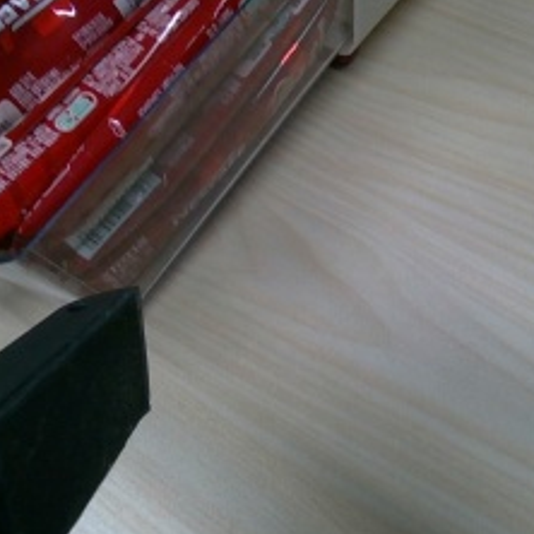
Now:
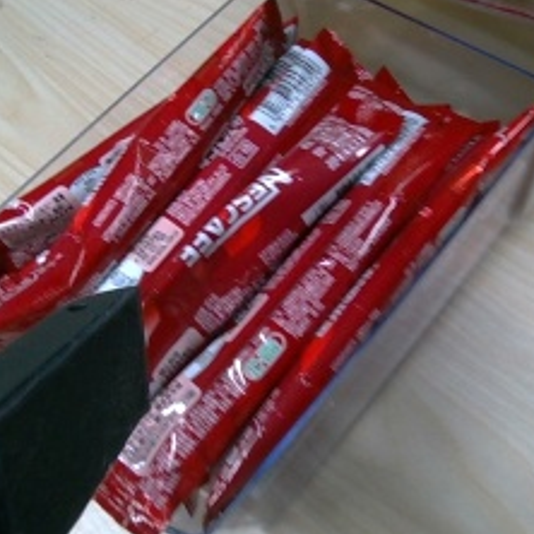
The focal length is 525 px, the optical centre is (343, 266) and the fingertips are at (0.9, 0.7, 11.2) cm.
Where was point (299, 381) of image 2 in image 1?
[108, 127]
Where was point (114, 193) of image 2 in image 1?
out of view
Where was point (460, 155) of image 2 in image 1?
out of view
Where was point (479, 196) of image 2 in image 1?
out of view
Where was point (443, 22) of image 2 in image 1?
out of view
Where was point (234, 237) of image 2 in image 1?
[42, 15]
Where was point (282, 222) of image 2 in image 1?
[94, 6]
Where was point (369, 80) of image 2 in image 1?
out of view
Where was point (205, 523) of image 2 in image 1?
[16, 249]
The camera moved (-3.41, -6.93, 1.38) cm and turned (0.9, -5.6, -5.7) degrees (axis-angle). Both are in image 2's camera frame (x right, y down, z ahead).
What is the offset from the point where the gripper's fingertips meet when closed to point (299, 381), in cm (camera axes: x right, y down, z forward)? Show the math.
In image 1: (108, 127)
Lens distortion: small
Corrected for the turn = (108, 127) rotated by (-0.9, 5.6, 5.7) degrees = (182, 121)
Disparity in y = 121 - 381 = -260 px
Pixels from centre = 121 - 266 = -145 px
Depth = (focal length × move down - pixels from centre × move ahead) / disparity = (525 × (-6.93) - (-145) × 1.38) / (-260) = (-3638.25 - (-200.1)) / (-260) = -3438.15 / (-260) = 13.2 cm
Right of the camera = (x - centre x) × depth / focal length = (299 - 343) × 13.2 / 525 = -1.1 cm
Down from the camera = (y - centre y) × depth / focal length = (381 - 266) × 13.2 / 525 = 2.9 cm
Offset = (right, down, depth) - fingertips = (-1.1, 2.9, 13.2) - (0.9, 0.7, 11.2) = (-2.0, 2.2, 2.0) cm
Between the fingers? no
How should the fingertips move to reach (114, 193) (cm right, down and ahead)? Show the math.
In image 1: out of view, so can't triangulate
Estimated depth ≈ 15.8 cm
Right of the camera = (x - centre x) × depth / focal length = (114 - 343) × 15.8 / 525 = -6.9 cm
Down from the camera = (y - centre y) × depth / focal length = (193 - 266) × 15.8 / 525 = -2.2 cm
Offset = (right, down, depth) - fingertips = (-6.9, -2.2, 15.8) - (0.9, 0.7, 11.2) = (-7.8, -2.9, 4.6) cm
Between the fingers? no
